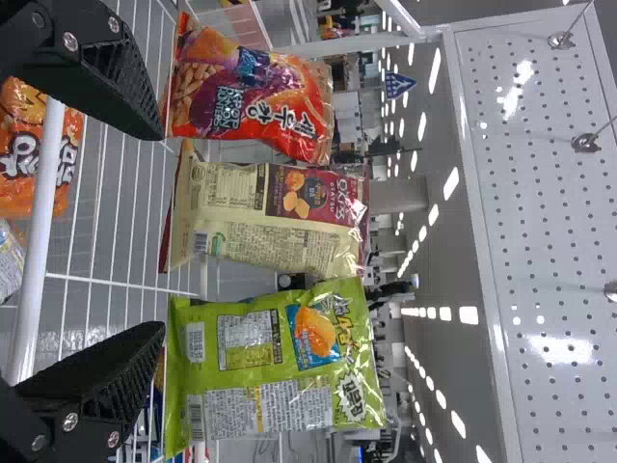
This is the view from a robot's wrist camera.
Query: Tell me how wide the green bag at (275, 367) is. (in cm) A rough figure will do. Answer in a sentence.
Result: The span of the green bag at (275, 367) from edge to edge is 14 cm.
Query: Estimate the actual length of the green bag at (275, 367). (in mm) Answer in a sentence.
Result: The overall length of the green bag at (275, 367) works out to 224 mm.
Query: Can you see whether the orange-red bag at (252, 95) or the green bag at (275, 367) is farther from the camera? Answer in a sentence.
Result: Depth comparison of the orange-red bag at (252, 95) and the green bag at (275, 367): the farther is the orange-red bag.
